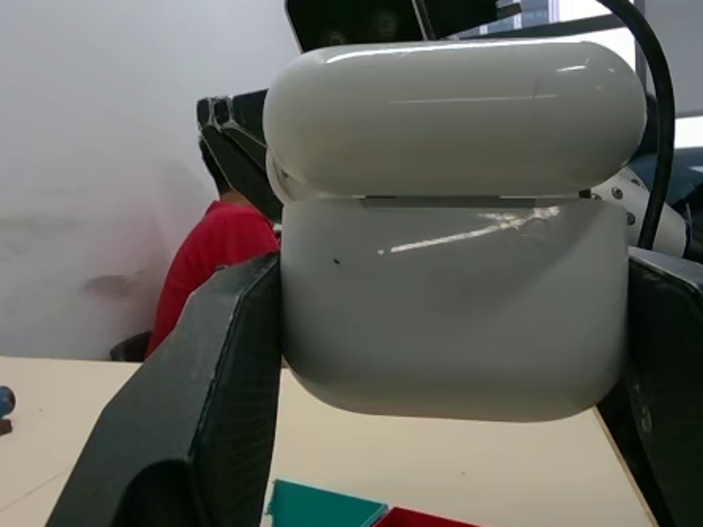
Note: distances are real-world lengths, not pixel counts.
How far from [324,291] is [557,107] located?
41 mm

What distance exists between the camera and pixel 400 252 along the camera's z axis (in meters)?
0.09

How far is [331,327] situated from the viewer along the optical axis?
0.298ft

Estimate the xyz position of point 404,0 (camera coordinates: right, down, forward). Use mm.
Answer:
(17, -84, 194)

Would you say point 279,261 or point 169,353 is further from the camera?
point 279,261

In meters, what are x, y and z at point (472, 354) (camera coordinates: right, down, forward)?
(0.017, 0.013, 0.087)

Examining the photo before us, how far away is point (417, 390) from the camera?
8.9 cm

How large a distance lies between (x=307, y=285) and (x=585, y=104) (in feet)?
0.15

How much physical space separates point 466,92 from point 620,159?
23 millimetres

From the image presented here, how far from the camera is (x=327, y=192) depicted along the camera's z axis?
9.2 cm

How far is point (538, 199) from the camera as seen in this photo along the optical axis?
0.285 ft

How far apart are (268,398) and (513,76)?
5.5 cm

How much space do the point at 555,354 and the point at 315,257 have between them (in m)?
0.04

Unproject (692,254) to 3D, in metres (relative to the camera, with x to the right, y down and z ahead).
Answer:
(0.169, -0.005, 0.302)

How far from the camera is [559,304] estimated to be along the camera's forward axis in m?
0.09

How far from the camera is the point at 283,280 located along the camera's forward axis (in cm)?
9.7

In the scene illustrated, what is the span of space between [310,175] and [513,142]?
2.9 centimetres

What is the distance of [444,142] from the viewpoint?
0.08 m

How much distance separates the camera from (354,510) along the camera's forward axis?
33.0 centimetres
